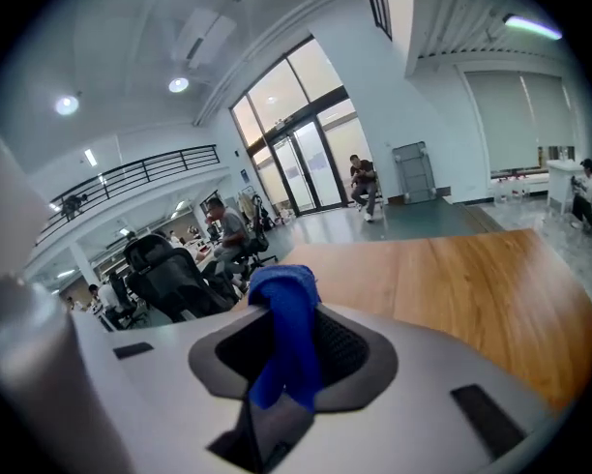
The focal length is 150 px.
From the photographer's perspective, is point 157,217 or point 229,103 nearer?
point 229,103

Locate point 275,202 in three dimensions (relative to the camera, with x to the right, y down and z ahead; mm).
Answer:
(-733, -1213, 5025)

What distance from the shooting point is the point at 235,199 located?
5.321 meters

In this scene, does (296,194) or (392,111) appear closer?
(392,111)

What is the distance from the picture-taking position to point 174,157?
3.640 meters

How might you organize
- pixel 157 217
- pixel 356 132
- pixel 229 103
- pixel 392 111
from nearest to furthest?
pixel 392 111
pixel 356 132
pixel 229 103
pixel 157 217

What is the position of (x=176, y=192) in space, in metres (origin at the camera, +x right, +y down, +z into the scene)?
(-3.933, -1.459, 3.864)

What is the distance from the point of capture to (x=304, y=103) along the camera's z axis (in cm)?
291.1

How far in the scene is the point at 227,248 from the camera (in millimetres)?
1886

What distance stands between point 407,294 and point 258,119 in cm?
537.2

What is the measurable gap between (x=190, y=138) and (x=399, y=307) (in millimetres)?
6713

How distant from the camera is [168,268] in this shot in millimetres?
694

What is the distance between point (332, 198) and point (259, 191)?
8.313ft

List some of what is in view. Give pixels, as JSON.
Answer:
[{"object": "cloth", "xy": [283, 291]}]

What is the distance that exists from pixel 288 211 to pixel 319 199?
1.028m

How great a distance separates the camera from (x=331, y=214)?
371.6 cm

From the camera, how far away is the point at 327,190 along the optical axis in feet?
12.499

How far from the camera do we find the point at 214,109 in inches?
147.54
